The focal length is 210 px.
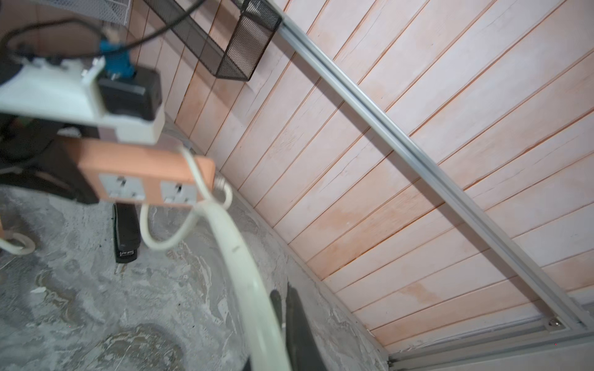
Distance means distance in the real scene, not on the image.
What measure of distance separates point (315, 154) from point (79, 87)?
0.422 m

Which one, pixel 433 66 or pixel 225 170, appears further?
pixel 225 170

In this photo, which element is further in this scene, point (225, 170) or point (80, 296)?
point (225, 170)

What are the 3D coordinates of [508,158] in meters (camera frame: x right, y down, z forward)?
(0.392, -0.041, 0.363)

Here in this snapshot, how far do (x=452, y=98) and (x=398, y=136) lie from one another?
0.107 meters

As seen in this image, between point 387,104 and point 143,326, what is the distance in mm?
548

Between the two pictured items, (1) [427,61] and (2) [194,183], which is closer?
(2) [194,183]

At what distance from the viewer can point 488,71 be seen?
341mm

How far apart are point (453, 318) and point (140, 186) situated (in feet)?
2.208

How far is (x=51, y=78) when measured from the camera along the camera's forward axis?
0.133 metres

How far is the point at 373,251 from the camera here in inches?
20.38

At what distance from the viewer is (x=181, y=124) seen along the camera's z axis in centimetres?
62.5

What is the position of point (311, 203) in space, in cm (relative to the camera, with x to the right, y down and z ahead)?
(6.9, 5.1, 54.6)

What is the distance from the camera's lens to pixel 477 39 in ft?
1.100

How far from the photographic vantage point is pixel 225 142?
0.585 metres

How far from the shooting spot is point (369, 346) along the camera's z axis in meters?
0.528

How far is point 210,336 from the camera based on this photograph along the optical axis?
0.347 m

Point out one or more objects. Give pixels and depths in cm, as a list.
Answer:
- power strip (128, 159): 17.7 cm
